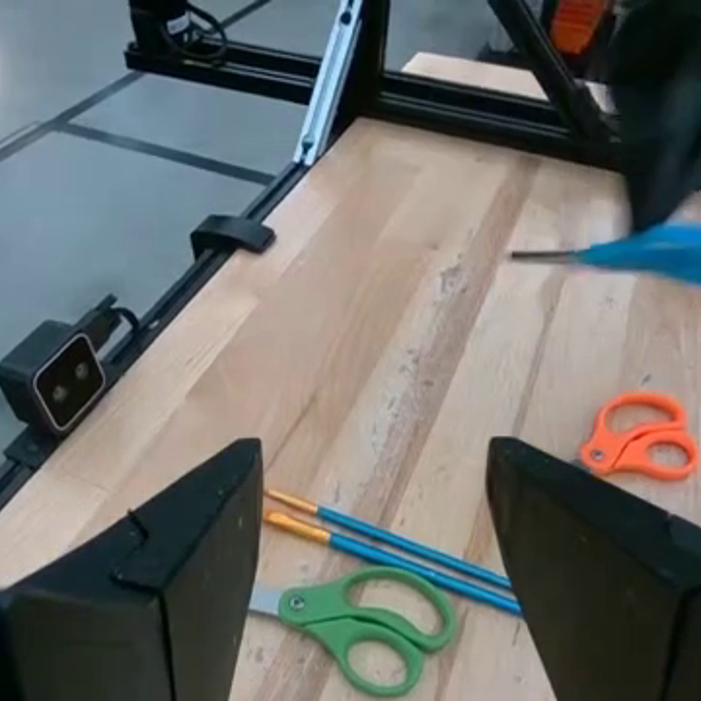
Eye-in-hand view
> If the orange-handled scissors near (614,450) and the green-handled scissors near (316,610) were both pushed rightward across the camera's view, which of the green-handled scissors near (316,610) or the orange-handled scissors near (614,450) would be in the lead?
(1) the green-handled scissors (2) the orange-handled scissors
2
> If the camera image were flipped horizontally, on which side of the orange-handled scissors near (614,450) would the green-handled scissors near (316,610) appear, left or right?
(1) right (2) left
1
